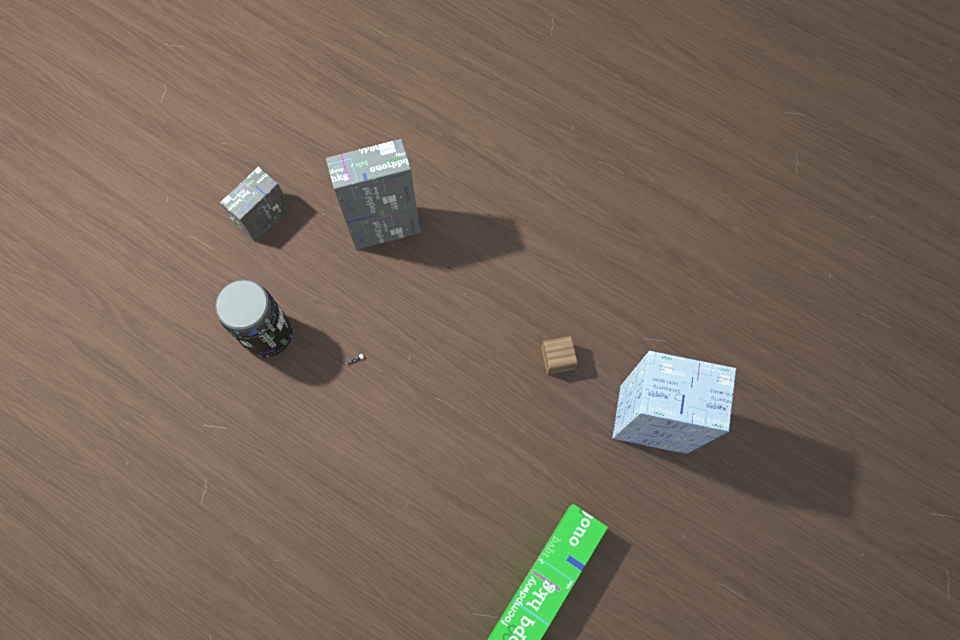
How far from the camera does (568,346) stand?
95.5cm

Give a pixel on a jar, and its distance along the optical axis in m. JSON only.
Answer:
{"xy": [254, 318], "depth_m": 0.872}

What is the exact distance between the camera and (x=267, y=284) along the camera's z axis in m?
1.01

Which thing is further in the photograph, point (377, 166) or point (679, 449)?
point (679, 449)

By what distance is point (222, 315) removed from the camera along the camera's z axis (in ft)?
2.86

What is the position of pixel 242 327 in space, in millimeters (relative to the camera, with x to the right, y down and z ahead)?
(-260, 8, 869)

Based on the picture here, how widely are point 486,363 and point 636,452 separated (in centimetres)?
21.0

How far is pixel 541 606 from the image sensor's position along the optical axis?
2.837 feet

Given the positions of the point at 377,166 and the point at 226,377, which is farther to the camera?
the point at 226,377

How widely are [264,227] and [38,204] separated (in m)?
0.30

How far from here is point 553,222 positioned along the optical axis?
104.1 cm

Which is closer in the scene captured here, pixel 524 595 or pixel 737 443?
pixel 524 595

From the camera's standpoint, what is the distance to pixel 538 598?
2.845ft

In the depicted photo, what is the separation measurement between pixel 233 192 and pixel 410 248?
228 millimetres

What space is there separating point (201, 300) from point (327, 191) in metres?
0.21

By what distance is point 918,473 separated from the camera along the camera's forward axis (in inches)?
37.36

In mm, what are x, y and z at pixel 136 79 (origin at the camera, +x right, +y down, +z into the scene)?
(-475, -333, 1099)

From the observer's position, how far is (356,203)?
907mm
